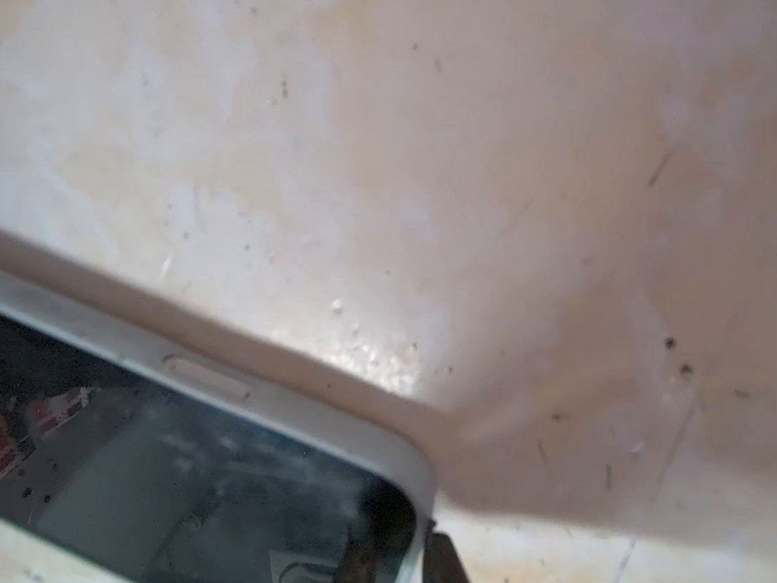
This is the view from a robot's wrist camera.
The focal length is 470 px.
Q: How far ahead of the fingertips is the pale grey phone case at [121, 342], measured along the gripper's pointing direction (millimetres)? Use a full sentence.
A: Along the gripper's pointing direction, the pale grey phone case at [121, 342] lies ahead of the fingertips by 26 mm.
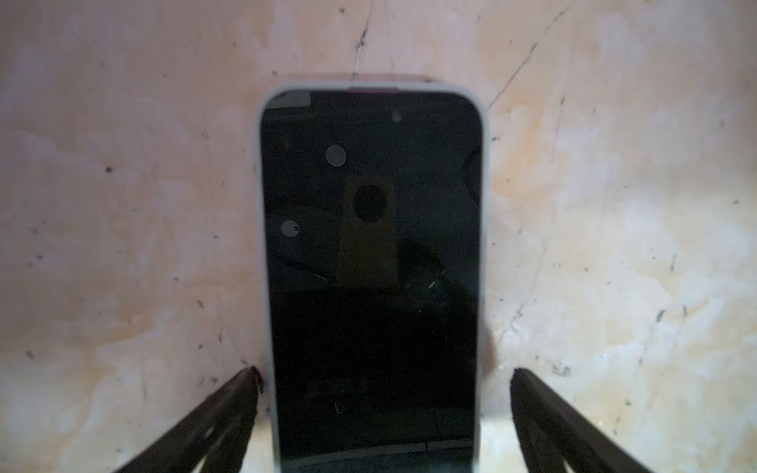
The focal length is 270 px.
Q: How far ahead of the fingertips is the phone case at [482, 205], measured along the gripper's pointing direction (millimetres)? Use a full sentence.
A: Along the gripper's pointing direction, the phone case at [482, 205] lies ahead of the fingertips by 27 mm.
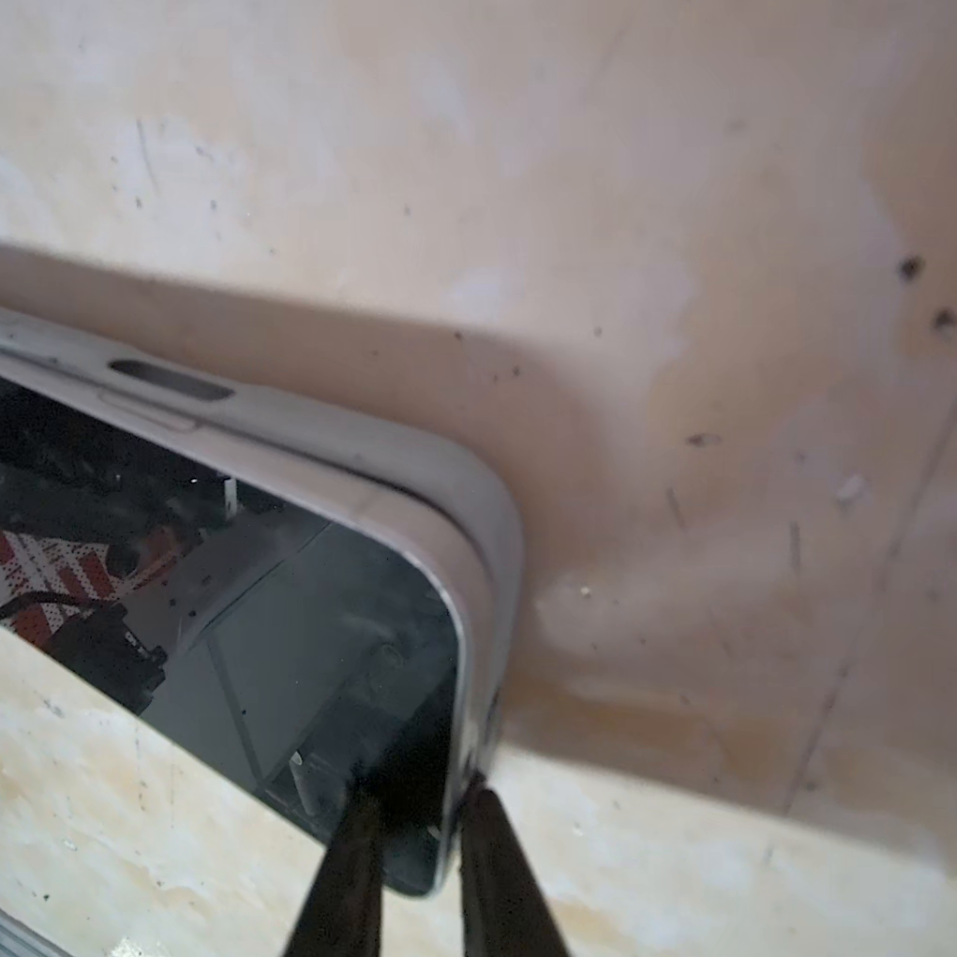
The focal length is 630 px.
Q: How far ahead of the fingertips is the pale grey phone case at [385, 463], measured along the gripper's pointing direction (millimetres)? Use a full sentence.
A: Along the gripper's pointing direction, the pale grey phone case at [385, 463] lies ahead of the fingertips by 10 mm.
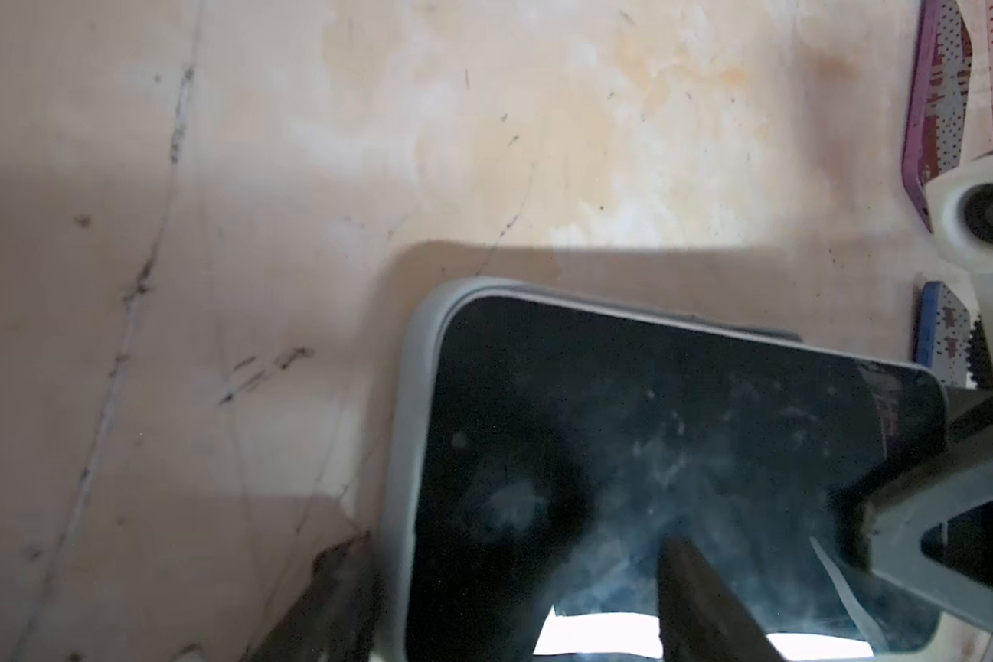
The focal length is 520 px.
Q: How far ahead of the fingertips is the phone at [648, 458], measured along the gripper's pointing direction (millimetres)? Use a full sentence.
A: Along the gripper's pointing direction, the phone at [648, 458] lies ahead of the fingertips by 25 mm.
